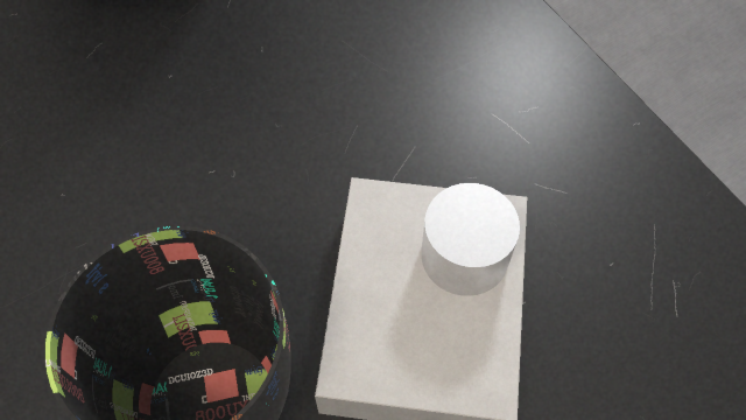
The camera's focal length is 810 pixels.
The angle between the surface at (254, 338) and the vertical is 17°.
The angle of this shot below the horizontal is 62°.
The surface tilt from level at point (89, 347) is 86°.
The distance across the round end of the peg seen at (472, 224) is 4.3 cm.
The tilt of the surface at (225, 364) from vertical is 90°.
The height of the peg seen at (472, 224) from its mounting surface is 3.3 cm.
